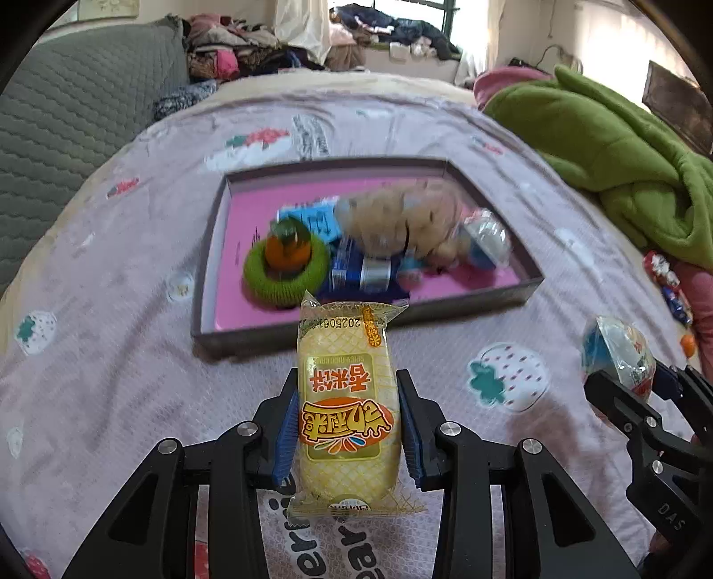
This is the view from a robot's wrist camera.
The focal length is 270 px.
(1) Need depth of the spot at pixel (x=449, y=329) from the camera. Answer in inches. A rough figure will do.
Solution: 8 inches
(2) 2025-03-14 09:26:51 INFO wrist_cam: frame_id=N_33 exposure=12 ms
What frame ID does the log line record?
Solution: The log line records frame ID N_33.
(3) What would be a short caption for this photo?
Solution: Robot grippers over a bed with snacks and a tray
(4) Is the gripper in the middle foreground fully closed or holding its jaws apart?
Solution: Its jaws are apart, with a wrapped snack between them.
(5) Compute the depth of the spot at (x=401, y=218) in camera coordinates. Answer in inches. A rough figure will do.
Solution: 8 inches
(6) In the actual world, the spot at (x=401, y=218) is how far from the orange toy at (x=285, y=263)? Answer in inches. A rough figure will do.
Solution: 4 inches
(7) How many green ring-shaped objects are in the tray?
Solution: There is one green ring-shaped object in the tray.
(8) Looking at this photo, what's the depth of the yellow snack packet at (x=346, y=401)? Answer in inches. A rough figure will do.
Solution: 4 inches
